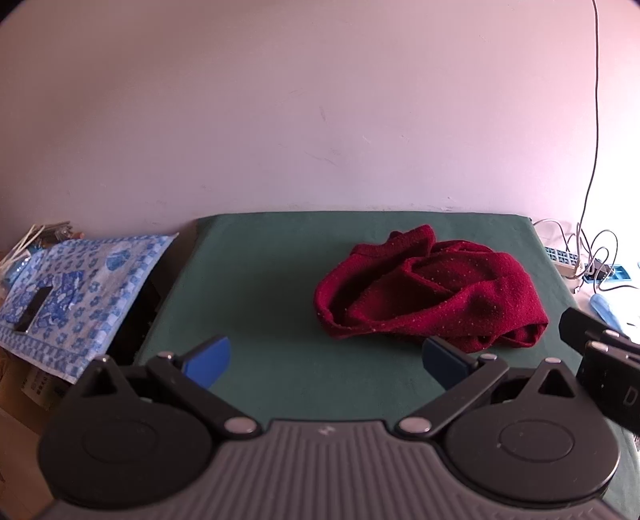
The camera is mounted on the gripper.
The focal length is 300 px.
### Given the dark red knitted garment at [432, 292] and the blue patterned cloth at [76, 288], return the one closer to the camera.
The dark red knitted garment

### At what distance from the camera does the spot at [265, 275] appear?
536 millimeters

### What's the distance from my viewpoint to the green mat at [256, 288]?
511 millimeters

### Is the spot at [213, 226] more remote from the camera than the spot at [104, 316]?
Yes

### How far back from the lens is the spot at [508, 372]?
83 millimeters

### How much distance lies between the green mat at [256, 288] and the dark red knitted garment at [432, 292], point to point?
294 millimeters

